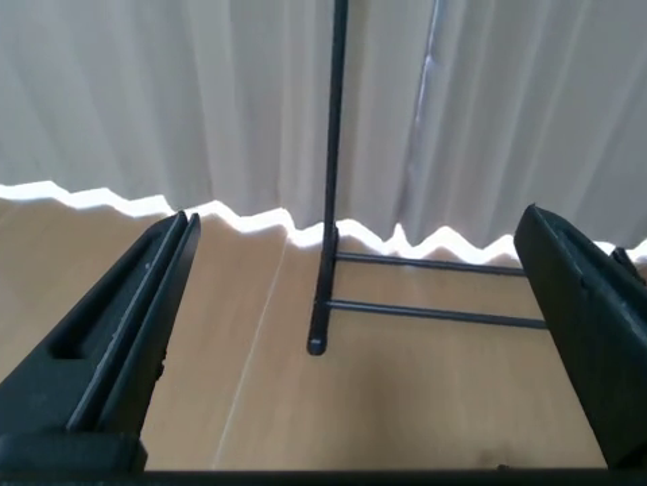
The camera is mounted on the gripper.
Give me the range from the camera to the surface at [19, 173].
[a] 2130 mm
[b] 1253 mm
[b]

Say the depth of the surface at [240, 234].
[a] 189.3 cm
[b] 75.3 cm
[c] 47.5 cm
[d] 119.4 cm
[d]

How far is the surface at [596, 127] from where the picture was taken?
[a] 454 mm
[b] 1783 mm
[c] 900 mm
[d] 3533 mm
[c]

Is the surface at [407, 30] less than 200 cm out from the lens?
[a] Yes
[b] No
[a]

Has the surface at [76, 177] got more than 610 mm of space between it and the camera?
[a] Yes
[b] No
[a]

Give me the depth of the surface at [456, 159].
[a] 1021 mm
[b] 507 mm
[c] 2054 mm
[a]

